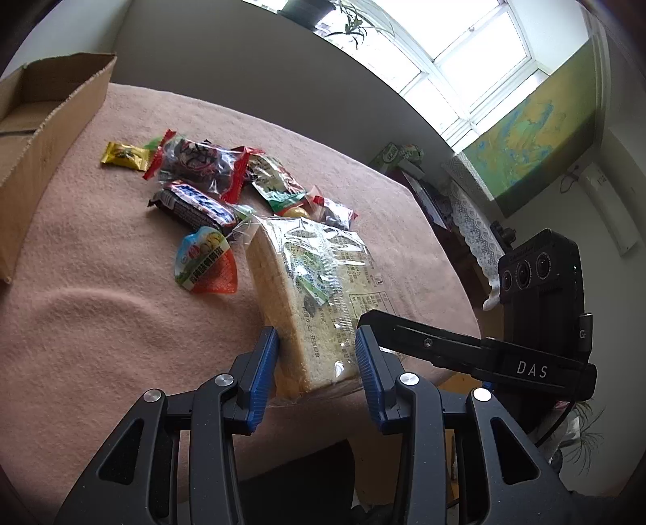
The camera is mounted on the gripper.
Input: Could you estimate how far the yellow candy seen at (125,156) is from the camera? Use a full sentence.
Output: From the lens, the yellow candy seen at (125,156) is about 14.8 centimetres away.
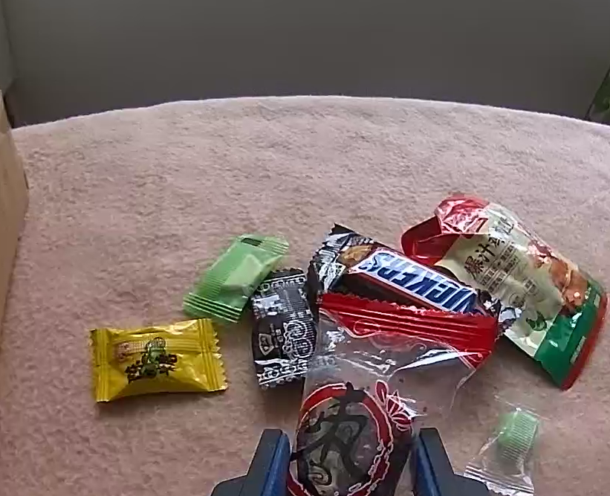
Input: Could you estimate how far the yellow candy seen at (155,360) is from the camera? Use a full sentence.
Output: From the lens, the yellow candy seen at (155,360) is about 14.5 centimetres away.
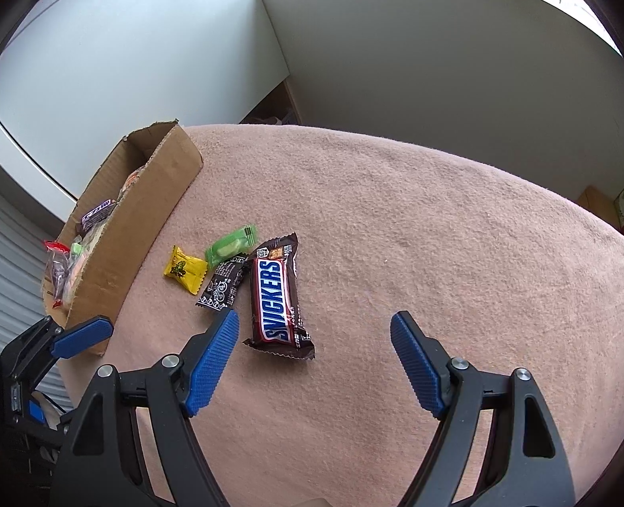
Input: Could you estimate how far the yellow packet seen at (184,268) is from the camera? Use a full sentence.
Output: From the lens, the yellow packet seen at (184,268) is about 18.0 centimetres away.
